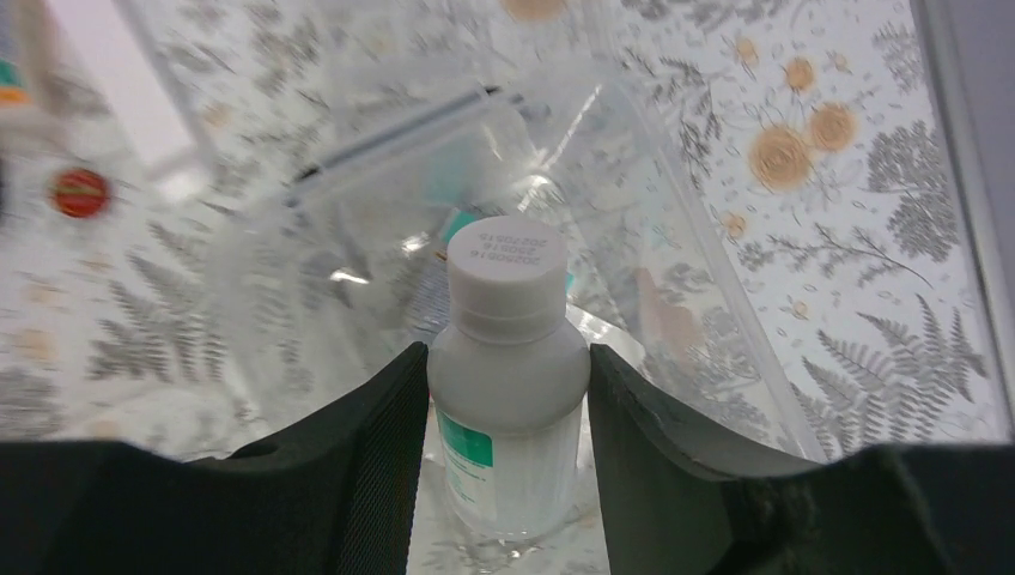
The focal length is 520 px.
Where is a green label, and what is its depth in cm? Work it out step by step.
Position in the image: (470, 443)
Edge pixels: (440, 429), (492, 456)
Size in pixels = sqrt((492 - 440)^2 + (456 - 429)^2) = 59 px
Real size ≈ 1.6 cm
Depth = focal length * real size / size in pixels = 520 * 1.6 / 59 = 14.1 cm
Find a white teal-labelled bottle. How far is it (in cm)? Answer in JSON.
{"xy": [509, 352], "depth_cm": 12.4}
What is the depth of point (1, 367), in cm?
26.6
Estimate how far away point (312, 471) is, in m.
0.064
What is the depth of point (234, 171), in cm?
28.1
